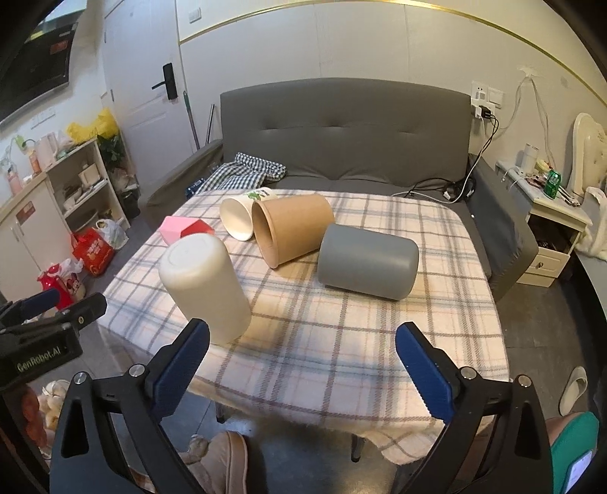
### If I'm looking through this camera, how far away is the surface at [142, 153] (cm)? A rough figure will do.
140

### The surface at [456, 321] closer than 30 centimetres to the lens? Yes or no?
Yes.

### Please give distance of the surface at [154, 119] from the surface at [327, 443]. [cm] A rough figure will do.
195

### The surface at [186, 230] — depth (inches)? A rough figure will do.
12

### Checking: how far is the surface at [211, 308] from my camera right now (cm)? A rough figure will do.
19

